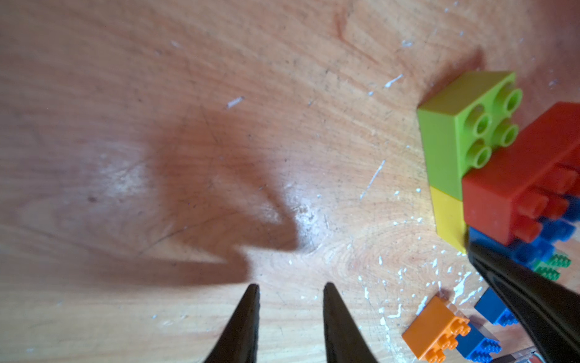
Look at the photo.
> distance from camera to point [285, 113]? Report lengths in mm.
78 millimetres
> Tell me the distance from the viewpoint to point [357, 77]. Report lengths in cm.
8.2 centimetres
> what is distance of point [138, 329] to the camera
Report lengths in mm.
93 millimetres
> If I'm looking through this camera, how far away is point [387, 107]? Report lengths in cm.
9.3 centimetres
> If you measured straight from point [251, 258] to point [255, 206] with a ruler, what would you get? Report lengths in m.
0.026 metres
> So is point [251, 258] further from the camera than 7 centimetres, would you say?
Yes
